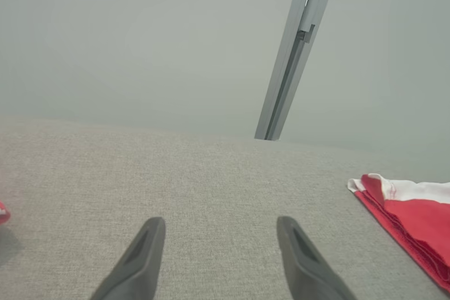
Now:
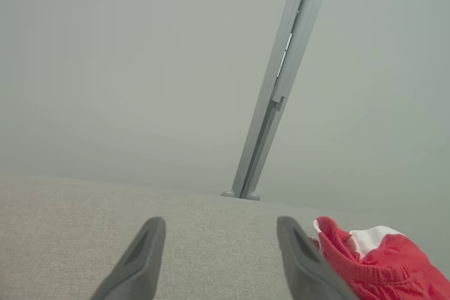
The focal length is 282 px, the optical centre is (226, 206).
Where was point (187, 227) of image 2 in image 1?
[220, 166]
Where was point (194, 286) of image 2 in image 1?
[238, 227]
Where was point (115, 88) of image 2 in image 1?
[123, 22]
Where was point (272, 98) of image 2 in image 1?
[301, 28]
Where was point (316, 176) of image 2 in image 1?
[347, 120]
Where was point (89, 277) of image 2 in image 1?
[118, 219]
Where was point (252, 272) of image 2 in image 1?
[300, 212]
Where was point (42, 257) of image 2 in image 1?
[63, 198]
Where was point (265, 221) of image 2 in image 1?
[304, 161]
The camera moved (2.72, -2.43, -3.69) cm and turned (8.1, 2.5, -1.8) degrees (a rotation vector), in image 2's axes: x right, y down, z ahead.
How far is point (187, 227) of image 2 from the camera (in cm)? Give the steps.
In image 1: (220, 166)
Lens distortion: small
With the camera's turn undone = (220, 166) rotated by (-8.1, -2.5, 1.8) degrees = (208, 206)
Parallax in x = 208 − 187 = 21 px
Pixels from centre = 208 − 226 = -18 px
Depth = (focal length × move right − pixels from centre × move ahead) ÷ parallax = (282 × 2.72 − (-18) × (-3.69)) ÷ 21 = (767.04 − 66.42) ÷ 21 = 700.62 ÷ 21 = 33.4 cm
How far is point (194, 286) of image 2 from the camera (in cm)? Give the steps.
In image 1: (238, 227)
Lens distortion: small
With the camera's turn undone = (238, 227) rotated by (-8.1, -2.5, 1.8) degrees = (224, 268)
Parallax in x = 224 − 194 = 30 px
Pixels from centre = 224 − 226 = -2 px
Depth = (focal length × move right − pixels from centre × move ahead) ÷ parallax = (282 × 2.72 − (-2) × (-3.69)) ÷ 30 = (767.04 − 7.38) ÷ 30 = 759.66 ÷ 30 = 25.3 cm
